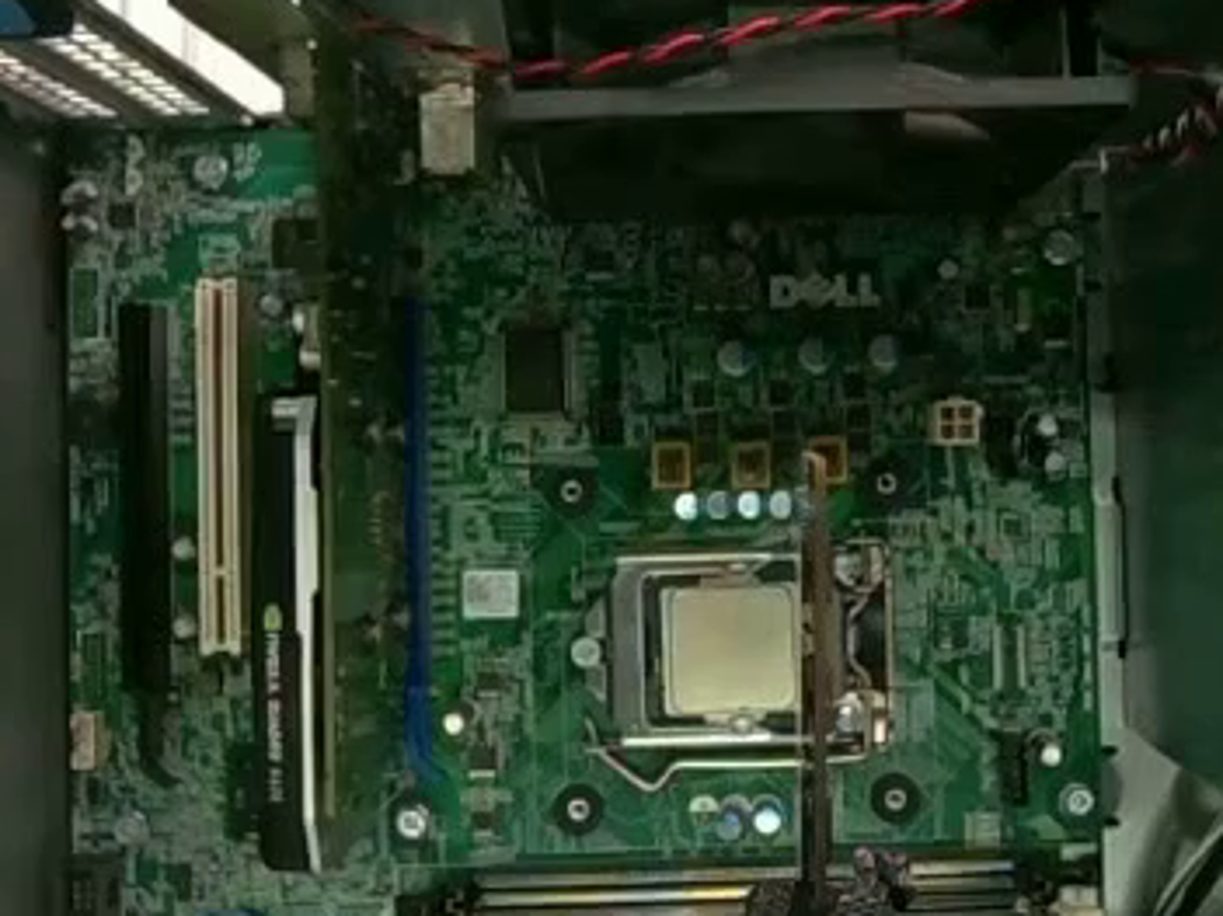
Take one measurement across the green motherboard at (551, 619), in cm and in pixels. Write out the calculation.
Real span ~ 24.4 cm
Edges: (71, 619), (1095, 619)
Span in pixels = 1095 - 71 = 1024 px
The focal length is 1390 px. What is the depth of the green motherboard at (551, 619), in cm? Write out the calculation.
Distance = focal length * real span / span in pixels = 1390 * 24.4 / 1024 = 33.1 cm
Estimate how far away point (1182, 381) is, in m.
0.29
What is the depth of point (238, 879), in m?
0.33
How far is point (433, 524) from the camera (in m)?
0.33
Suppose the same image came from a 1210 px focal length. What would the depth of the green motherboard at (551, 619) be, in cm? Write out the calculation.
Distance = focal length * real span / span in pixels = 1210 * 24.4 / 1024 = 28.8 cm
